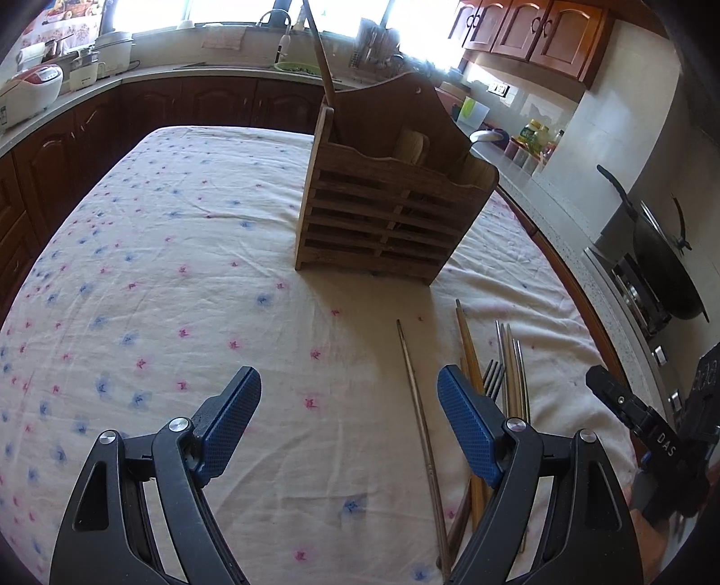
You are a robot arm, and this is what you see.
Q1. Tell me the distance between pixel (284,60) and the spoon at (488,135). (in inches) Leave out the unit.
A1. 59.8

Q2. Give me the direct distance from pixel (211,168) to pixel (387,136). (in inches) Leave out the unit.
A2. 9.7

Q3. Is pixel (115,323) or pixel (259,170) the nearer one?
A3. pixel (115,323)

Q4. What is the depth separation between pixel (350,135) and pixel (211,168), the farther of the two in inches? Leave out the unit.
A4. 4.5

Q5. If I'm looking through this camera, how far away is the spoon at (488,135) in inches? Leave out the unit.
A5. 8.1

Q6. Looking at this photo, what's the depth of pixel (398,115) in inches? Leave out the unit.
A6. 7.8

